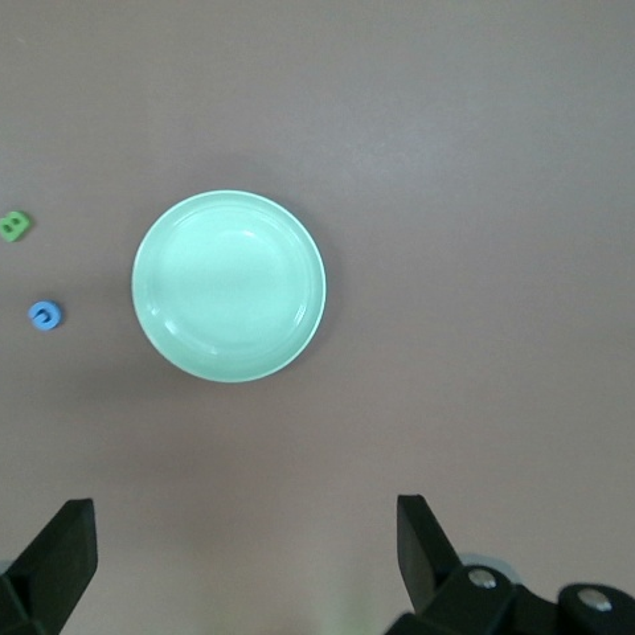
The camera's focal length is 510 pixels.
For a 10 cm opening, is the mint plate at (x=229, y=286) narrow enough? No
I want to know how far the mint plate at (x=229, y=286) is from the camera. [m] 0.546 m
